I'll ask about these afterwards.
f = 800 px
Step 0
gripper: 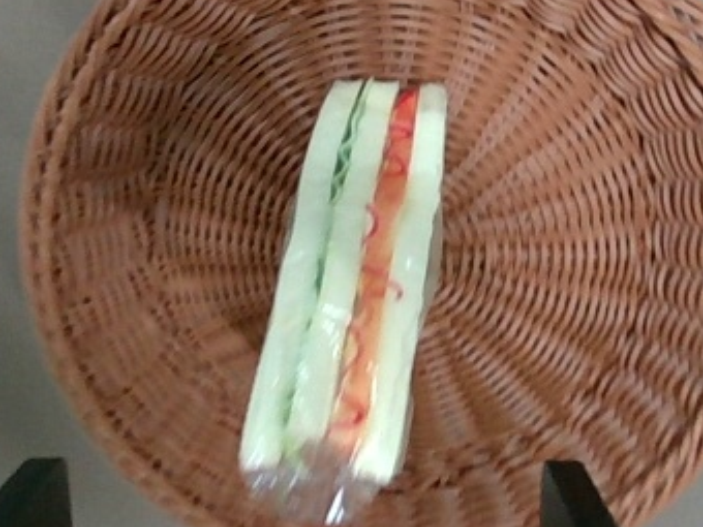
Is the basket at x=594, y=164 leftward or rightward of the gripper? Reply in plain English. The answer is right.
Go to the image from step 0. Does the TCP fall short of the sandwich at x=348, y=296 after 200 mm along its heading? no
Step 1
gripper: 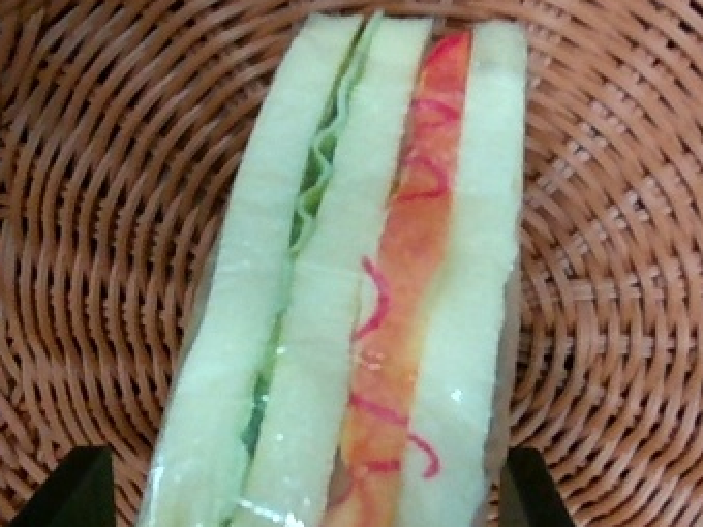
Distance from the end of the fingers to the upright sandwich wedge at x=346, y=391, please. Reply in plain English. 48 mm, roughly.
